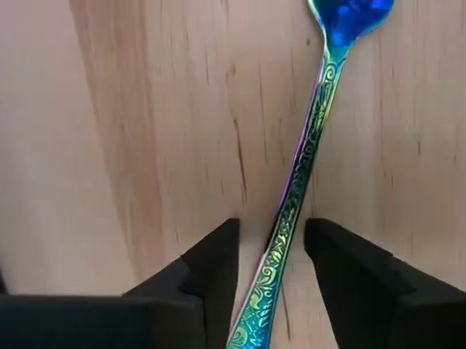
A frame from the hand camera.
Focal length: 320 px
Which direction word would mislead someone about where the teal fork at column 349, row 18 is relative to the handle at column 253, row 323, right or left?
=> left
Reading the image from its right edge, does the handle at column 253, row 323 come later than the teal fork at column 349, row 18?
=> yes
